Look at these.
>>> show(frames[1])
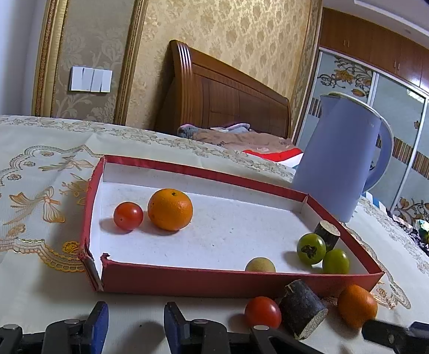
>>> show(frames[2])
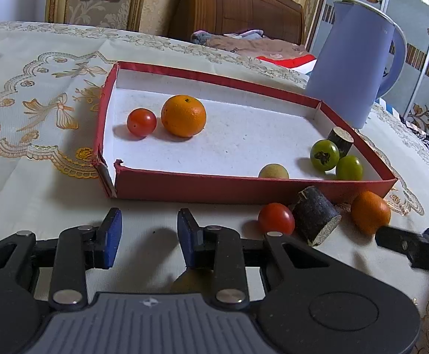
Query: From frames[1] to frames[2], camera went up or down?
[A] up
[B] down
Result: B
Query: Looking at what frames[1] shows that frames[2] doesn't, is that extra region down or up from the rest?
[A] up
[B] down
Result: A
